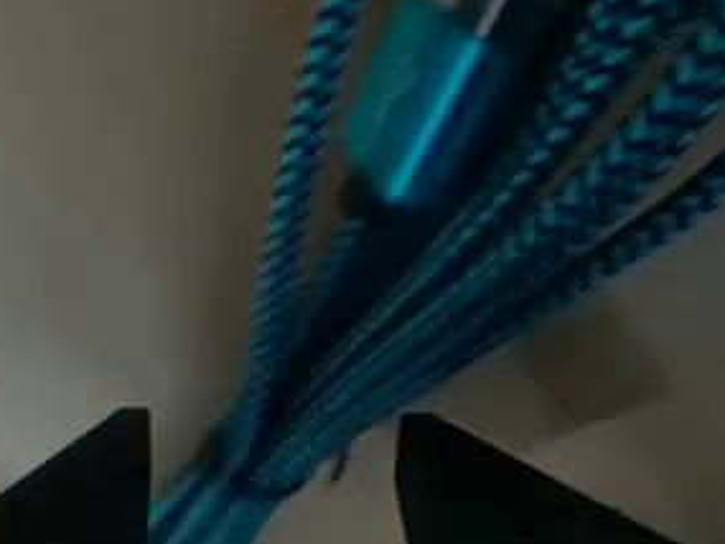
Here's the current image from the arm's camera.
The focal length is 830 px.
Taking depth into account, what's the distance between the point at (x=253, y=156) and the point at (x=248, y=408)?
~3.5 cm

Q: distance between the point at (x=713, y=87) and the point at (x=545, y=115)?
~1.4 cm

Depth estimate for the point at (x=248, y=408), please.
~11.0 cm

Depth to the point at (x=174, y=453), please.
~12.5 cm

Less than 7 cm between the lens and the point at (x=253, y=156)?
no

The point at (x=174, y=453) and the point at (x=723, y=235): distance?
~8.0 cm

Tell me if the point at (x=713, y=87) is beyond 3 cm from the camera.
yes

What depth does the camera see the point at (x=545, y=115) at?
~8.6 cm

